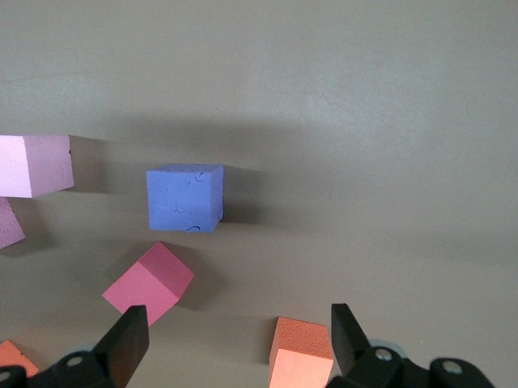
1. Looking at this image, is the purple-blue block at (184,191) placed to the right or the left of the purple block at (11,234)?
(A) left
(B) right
B
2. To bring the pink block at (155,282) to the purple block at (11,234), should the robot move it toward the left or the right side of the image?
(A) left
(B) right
A
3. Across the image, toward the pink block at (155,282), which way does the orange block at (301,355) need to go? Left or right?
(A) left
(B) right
A
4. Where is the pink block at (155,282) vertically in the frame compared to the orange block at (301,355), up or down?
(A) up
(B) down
A
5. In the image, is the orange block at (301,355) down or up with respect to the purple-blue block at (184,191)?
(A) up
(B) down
B
